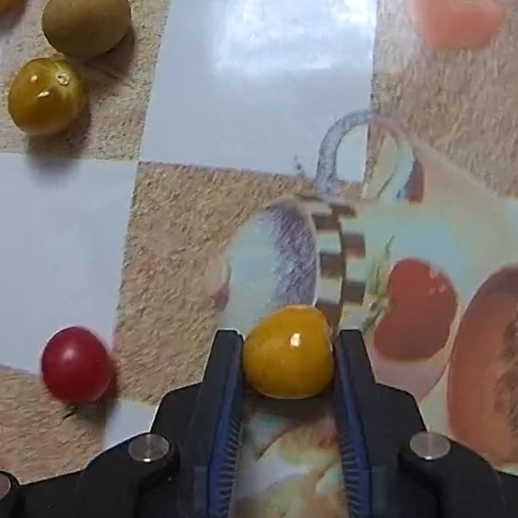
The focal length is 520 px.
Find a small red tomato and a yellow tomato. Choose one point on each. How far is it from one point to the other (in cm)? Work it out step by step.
Small red tomato: pixel (77, 367), depth: about 12.2 cm
Yellow tomato: pixel (286, 352), depth: about 10.9 cm
Gap across the image: about 5.4 cm
Depth gap = 12.2 - 10.9 = 1.3 cm
Distance = sqrt(gap across the image^2 + depth gap^2) = sqrt(5.4^2 + 1.3^2) = 5.6 cm
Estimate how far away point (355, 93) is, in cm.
14.0
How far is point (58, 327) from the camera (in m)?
0.139
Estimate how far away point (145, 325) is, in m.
0.136
